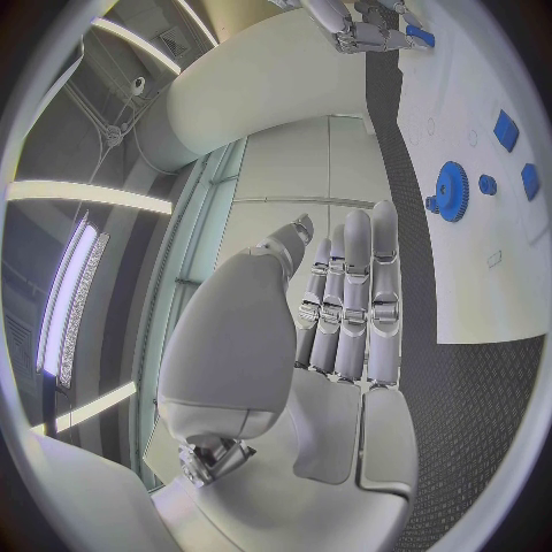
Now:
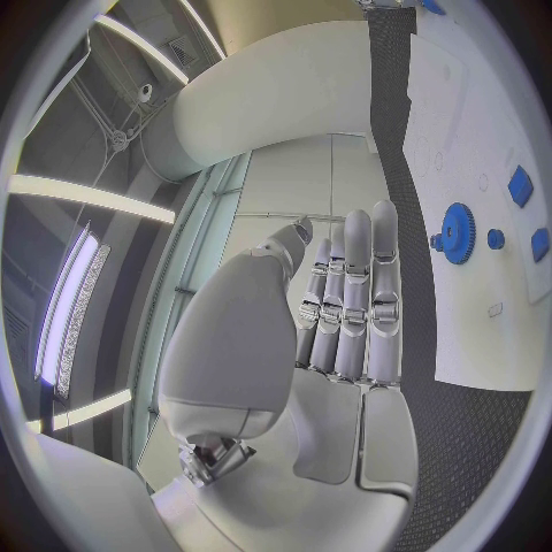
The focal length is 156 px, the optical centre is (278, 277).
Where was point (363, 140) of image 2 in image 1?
[361, 122]
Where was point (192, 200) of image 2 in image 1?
[189, 190]
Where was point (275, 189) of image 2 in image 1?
[272, 173]
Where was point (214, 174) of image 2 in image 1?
[210, 162]
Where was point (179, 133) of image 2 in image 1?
[174, 124]
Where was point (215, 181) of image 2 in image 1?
[212, 169]
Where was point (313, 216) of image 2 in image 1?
[311, 199]
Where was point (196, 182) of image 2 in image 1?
[192, 171]
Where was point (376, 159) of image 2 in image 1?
[373, 139]
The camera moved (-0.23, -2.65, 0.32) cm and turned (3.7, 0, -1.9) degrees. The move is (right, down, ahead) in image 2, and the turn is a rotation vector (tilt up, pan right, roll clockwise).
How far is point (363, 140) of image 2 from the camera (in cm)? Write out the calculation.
Match in image 1: (361, 122)
Lens distortion: too large to triangulate
Depth ~ 122.9 cm
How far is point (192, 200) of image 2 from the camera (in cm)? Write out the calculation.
Match in image 1: (189, 190)
Lens distortion: too large to triangulate
Depth ~ 172.7 cm
